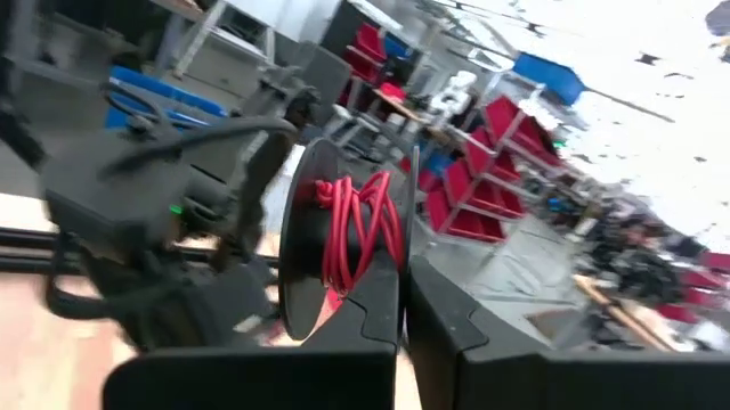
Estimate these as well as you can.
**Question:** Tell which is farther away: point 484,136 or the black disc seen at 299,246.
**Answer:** Between the black disc seen at 299,246 and point 484,136, the one that lies farther from the camera is point 484,136.

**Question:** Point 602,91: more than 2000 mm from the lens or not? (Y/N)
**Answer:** Y

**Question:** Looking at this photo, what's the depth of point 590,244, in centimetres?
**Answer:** In camera coordinates, point 590,244 has a depth of 474.2 cm.

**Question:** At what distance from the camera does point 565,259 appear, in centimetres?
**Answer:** Along the camera's viewing axis, point 565,259 is 480.8 cm out.

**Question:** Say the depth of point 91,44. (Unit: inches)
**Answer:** The estimated depth of point 91,44 from the camera is 97.6 in.

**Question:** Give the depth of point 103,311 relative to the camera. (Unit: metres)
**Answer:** Point 103,311 sits 0.237 m from the camera.

